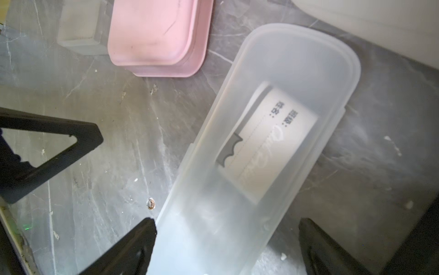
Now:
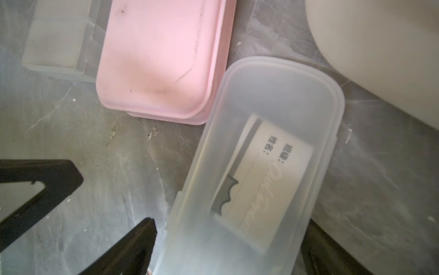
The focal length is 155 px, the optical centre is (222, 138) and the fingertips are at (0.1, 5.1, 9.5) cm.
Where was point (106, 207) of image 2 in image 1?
[120, 152]
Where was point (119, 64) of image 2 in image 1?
[123, 26]
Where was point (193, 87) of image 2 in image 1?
[176, 36]
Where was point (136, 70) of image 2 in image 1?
[135, 30]
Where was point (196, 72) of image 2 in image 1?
[179, 23]
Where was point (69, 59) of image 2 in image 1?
[89, 31]
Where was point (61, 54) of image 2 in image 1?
[83, 28]
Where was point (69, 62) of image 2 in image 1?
[89, 34]
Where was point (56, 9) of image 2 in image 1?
out of view
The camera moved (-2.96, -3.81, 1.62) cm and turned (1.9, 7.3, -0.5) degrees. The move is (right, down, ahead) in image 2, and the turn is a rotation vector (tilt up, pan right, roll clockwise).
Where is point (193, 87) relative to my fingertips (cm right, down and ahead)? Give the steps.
In image 1: (176, 36)
Lens distortion: small, but non-square pixels can throw off triangulation
Estimated depth ~ 10.0 cm
Right of the camera ~ -1.9 cm
Down from the camera ~ -3.0 cm
Offset = (right, down, depth) - fingertips = (-1.9, -3.0, 10.0) - (0.1, 5.1, 9.5) = (-2.0, -8.1, 0.5) cm
Between the fingers? no
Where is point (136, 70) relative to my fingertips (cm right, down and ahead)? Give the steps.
In image 1: (135, 30)
Lens distortion: small, but non-square pixels can throw off triangulation
Estimated depth ~ 10.6 cm
Right of the camera ~ -5.9 cm
Down from the camera ~ -4.3 cm
Offset = (right, down, depth) - fingertips = (-5.9, -4.3, 10.6) - (0.1, 5.1, 9.5) = (-6.0, -9.4, 1.1) cm
Between the fingers? no
